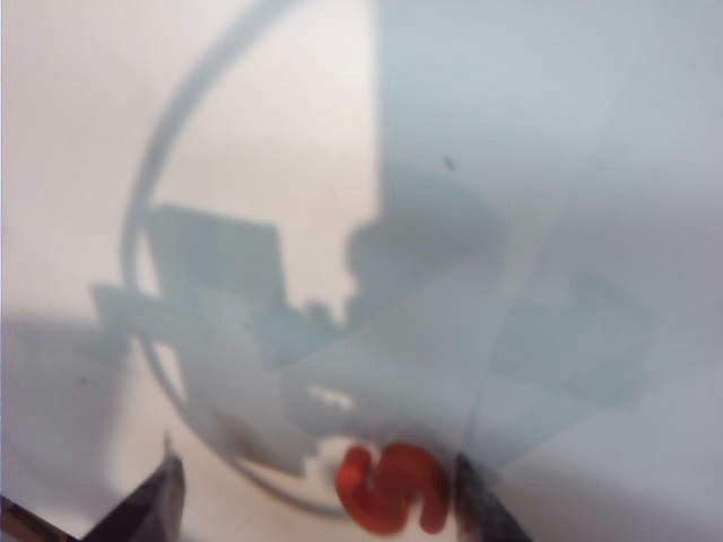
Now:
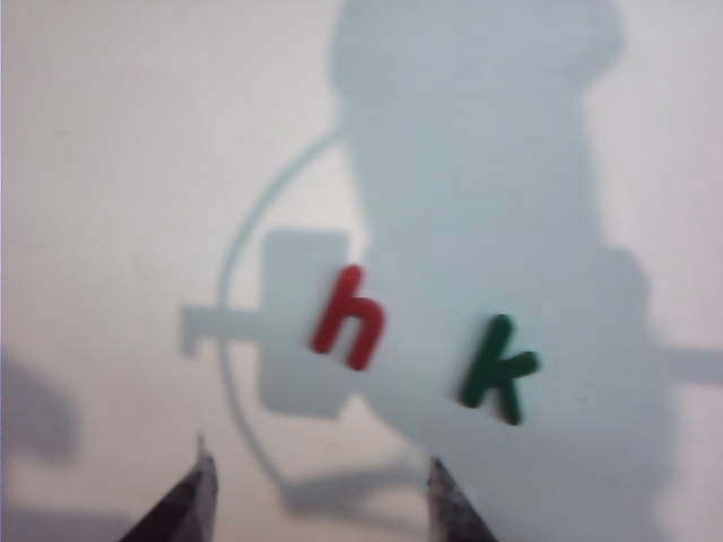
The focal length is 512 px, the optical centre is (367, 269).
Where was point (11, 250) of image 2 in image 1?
out of view
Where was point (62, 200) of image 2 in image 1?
out of view
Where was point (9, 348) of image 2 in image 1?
out of view
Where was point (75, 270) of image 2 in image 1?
out of view
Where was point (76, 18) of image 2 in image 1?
out of view
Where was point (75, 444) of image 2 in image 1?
out of view
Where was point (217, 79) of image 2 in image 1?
out of view
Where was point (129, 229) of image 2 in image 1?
out of view
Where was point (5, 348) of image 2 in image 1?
out of view
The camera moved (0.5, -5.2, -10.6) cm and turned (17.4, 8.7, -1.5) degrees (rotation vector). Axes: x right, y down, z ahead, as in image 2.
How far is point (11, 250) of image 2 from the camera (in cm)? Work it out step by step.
In image 1: out of view, so can't triangulate
Depth by eye ≈ 19.4 cm
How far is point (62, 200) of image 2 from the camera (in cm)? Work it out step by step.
In image 1: out of view, so can't triangulate
Depth by eye ≈ 18.7 cm
